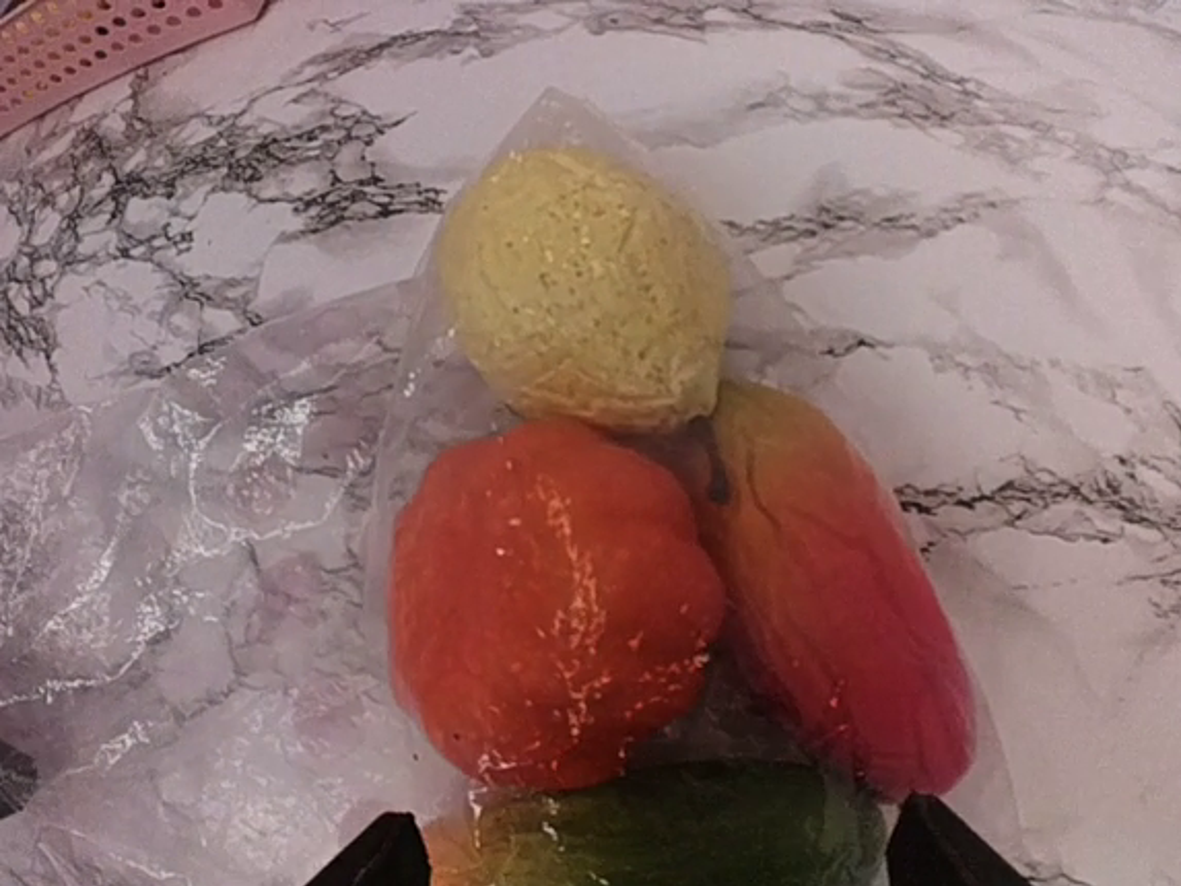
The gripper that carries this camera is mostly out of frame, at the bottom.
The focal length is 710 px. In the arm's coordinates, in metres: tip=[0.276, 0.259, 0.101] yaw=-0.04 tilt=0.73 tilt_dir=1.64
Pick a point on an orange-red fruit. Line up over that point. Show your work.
Orange-red fruit: pixel (557, 592)
Where the gripper would land: (674, 802)
Gap right in the picture ~ -0.021 m
Gap up in the picture ~ 0.040 m
Picture right, in the arm's axes = (cos(yaw), sin(yaw)) = (cos(-0.04), sin(-0.04)) = (0.999, -0.040)
Picture up, in the arm's axes = (-sin(yaw), cos(yaw)) = (0.040, 0.999)
Move = gap right * picture right + gap up * picture up = -0.021 * (0.999, -0.040) + 0.040 * (0.040, 0.999) = (-0.019, 0.041) m
Goal = tip + move = (0.276, 0.259) + (-0.019, 0.041) = (0.257, 0.300) m
Distance to move = sqrt((-0.019)**2 + 0.041**2) = 0.045 m
Lined up before moving (within 0.02 m)? 0.045 >= 0.02, so no
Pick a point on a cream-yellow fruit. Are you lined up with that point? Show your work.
Cream-yellow fruit: pixel (588, 287)
Where the gripper would land: (674, 802)
Gap right in the picture ~ -0.015 m
Gap up in the picture ~ 0.102 m
Picture right, in the arm's axes = (cos(yaw), sin(yaw)) = (cos(-0.04), sin(-0.04)) = (0.999, -0.040)
Picture up, in the arm's axes = (-sin(yaw), cos(yaw)) = (0.040, 0.999)
Move = gap right * picture right + gap up * picture up = -0.015 * (0.999, -0.040) + 0.102 * (0.040, 0.999) = (-0.011, 0.102) m
Goal = tip + move = (0.276, 0.259) + (-0.011, 0.102) = (0.265, 0.361) m
Distance to move = sqrt((-0.011)**2 + 0.102**2) = 0.103 m
Lined up (within 0.02 m)? 0.103 >= 0.02, so no
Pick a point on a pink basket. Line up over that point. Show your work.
Pink basket: pixel (139, 36)
Where the gripper would land: (674, 802)
Gap right in the picture ~ -0.285 m
Gap up in the picture ~ 0.334 m
Picture right, in the arm's axes = (cos(yaw), sin(yaw)) = (cos(-0.04), sin(-0.04)) = (0.999, -0.040)
Picture up, in the arm's axes = (-sin(yaw), cos(yaw)) = (0.040, 0.999)
Move = gap right * picture right + gap up * picture up = -0.285 * (0.999, -0.040) + 0.334 * (0.040, 0.999) = (-0.271, 0.345) m
Goal = tip + move = (0.276, 0.259) + (-0.271, 0.345) = (0.005, 0.604) m
Distance to move = sqrt((-0.271)**2 + 0.345**2) = 0.439 m
Lined up before moving (within 0.02 m)? 0.439 >= 0.02, so no
